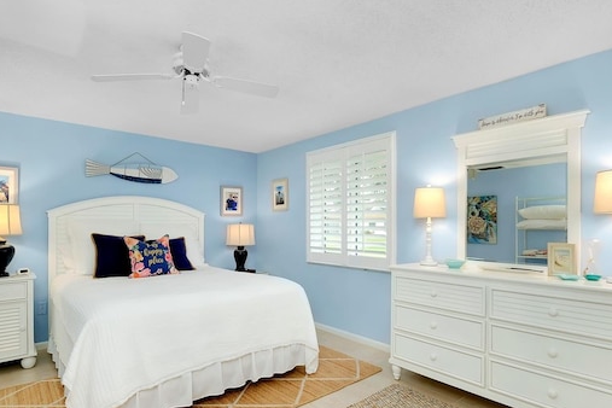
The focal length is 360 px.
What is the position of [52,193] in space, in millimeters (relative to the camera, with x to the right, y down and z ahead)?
(-2663, -103, 3713)

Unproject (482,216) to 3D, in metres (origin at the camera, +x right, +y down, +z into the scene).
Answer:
(1.42, 0.11, 2.95)

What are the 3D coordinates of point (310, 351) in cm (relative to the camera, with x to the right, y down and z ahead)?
(4, 126, 301)

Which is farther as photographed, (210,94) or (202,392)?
(210,94)

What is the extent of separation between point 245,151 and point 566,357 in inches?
174

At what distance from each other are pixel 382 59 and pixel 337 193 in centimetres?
191

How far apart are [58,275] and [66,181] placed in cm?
100

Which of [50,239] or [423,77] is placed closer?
[423,77]

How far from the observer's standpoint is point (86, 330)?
207 centimetres

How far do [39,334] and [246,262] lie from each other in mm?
2645

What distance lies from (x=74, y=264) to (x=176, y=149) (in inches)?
74.2

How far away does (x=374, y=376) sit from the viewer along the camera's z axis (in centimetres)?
301

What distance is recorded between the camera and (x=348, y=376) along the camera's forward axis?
3000mm

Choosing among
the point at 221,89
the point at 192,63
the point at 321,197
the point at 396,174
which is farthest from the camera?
the point at 321,197

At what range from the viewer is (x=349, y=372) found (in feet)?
10.1

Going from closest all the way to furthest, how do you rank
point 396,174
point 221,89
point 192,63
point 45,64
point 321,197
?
point 192,63, point 45,64, point 221,89, point 396,174, point 321,197

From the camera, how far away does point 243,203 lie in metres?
5.31

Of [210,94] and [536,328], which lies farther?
[210,94]

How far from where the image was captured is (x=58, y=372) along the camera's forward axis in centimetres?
291

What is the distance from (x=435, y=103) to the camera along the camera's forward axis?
3.33 meters

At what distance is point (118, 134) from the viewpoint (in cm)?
420

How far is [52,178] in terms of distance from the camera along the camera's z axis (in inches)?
147

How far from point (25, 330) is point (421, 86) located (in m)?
3.96
